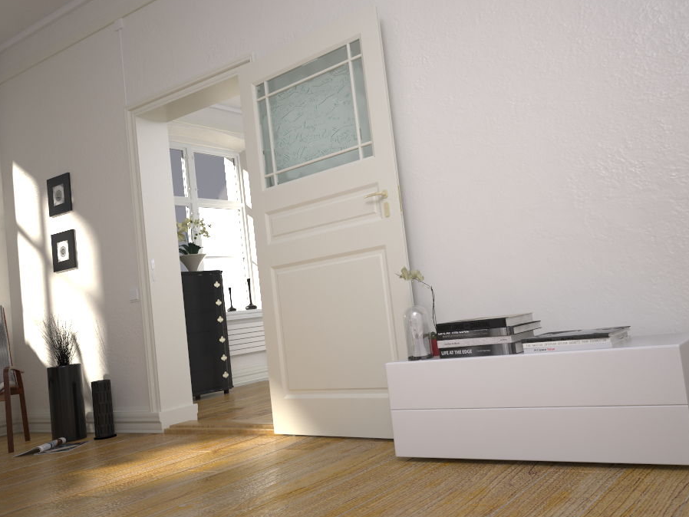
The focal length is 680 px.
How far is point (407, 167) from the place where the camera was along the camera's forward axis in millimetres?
3470

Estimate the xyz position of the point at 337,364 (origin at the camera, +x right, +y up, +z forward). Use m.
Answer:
(-0.04, -0.56, 3.61)

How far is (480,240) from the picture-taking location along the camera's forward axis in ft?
10.6

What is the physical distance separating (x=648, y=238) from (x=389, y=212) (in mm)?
1202

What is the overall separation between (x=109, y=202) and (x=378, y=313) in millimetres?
2555

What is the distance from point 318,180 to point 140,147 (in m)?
1.77

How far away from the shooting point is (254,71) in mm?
4011

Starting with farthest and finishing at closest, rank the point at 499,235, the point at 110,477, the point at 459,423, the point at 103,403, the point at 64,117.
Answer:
the point at 64,117 > the point at 103,403 > the point at 110,477 > the point at 499,235 > the point at 459,423

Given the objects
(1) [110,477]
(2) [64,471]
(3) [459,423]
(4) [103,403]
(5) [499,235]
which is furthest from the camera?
(4) [103,403]

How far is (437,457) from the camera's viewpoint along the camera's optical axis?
9.11 ft

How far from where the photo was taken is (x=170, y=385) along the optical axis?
476cm

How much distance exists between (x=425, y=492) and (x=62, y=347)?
341cm

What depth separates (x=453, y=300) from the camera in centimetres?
332

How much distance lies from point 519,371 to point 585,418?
29 cm

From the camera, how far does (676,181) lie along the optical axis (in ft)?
8.80

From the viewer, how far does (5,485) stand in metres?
3.54

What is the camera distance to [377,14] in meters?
3.40

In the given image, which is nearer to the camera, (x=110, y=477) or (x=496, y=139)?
(x=496, y=139)

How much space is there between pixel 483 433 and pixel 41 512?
1.83 meters

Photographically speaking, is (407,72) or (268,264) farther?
(268,264)

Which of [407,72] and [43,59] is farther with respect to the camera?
[43,59]

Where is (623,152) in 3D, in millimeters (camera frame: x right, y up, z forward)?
(1184, 451, 2810)

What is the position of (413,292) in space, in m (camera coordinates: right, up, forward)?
(0.35, -0.17, 3.46)
